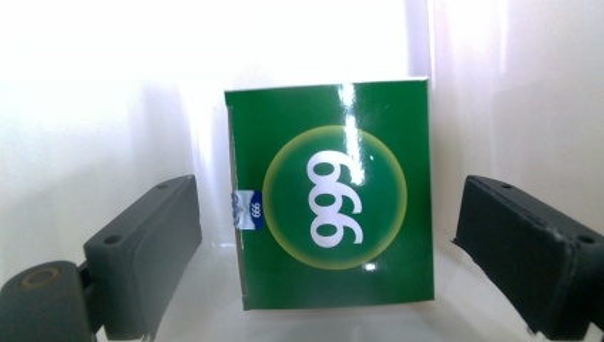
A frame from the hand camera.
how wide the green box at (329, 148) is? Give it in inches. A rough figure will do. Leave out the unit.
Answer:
3
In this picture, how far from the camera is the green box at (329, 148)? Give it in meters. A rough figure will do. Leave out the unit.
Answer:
0.12
